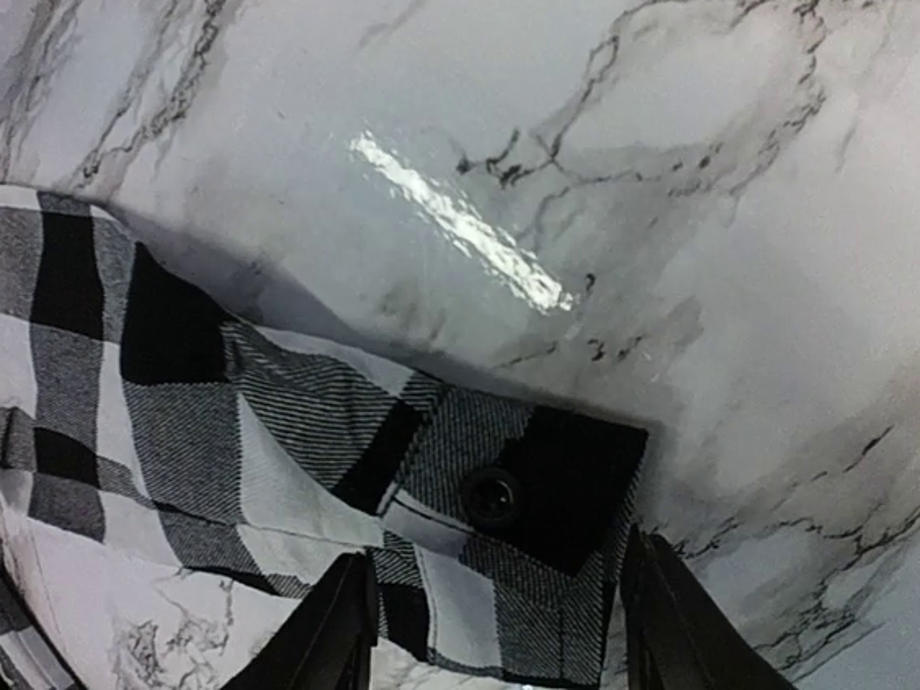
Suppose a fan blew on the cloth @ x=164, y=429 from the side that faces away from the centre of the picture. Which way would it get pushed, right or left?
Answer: Right.
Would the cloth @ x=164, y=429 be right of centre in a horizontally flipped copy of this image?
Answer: Yes.
